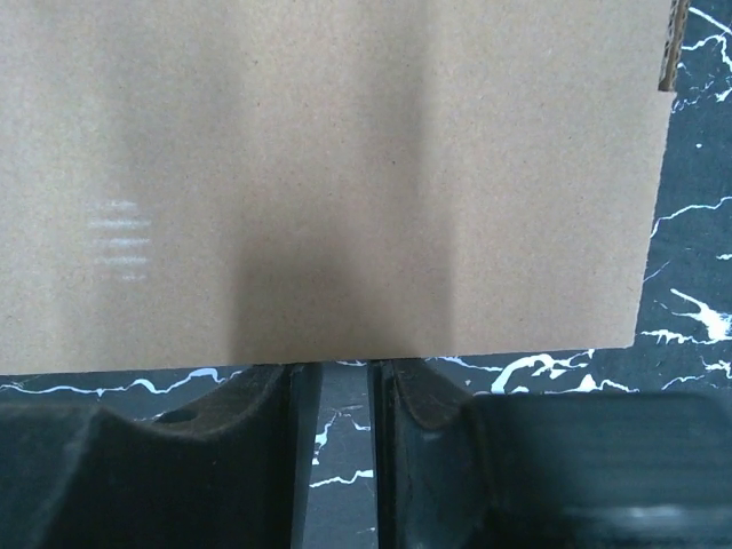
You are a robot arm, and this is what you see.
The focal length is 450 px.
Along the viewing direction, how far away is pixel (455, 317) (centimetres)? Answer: Approximately 10.9 centimetres.
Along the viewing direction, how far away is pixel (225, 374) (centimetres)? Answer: Approximately 16.8 centimetres.
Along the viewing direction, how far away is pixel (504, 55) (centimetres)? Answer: Approximately 9.8 centimetres.
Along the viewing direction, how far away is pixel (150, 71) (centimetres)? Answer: Approximately 9.3 centimetres.
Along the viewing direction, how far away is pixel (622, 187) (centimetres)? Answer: Approximately 10.4 centimetres.
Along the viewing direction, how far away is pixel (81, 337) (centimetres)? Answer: Approximately 10.5 centimetres.
